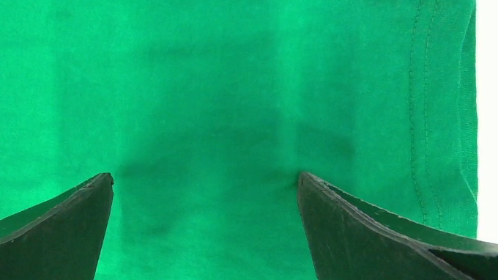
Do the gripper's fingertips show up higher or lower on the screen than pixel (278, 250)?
Higher.
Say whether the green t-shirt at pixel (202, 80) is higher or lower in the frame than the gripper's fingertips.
Higher.
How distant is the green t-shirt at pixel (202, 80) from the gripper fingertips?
59 mm.
